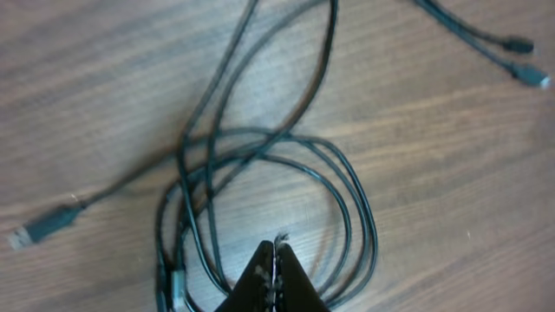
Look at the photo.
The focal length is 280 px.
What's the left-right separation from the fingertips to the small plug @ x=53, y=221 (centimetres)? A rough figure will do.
16 left
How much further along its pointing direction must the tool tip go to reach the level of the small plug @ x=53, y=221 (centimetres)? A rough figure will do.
8
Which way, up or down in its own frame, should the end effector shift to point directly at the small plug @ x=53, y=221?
down
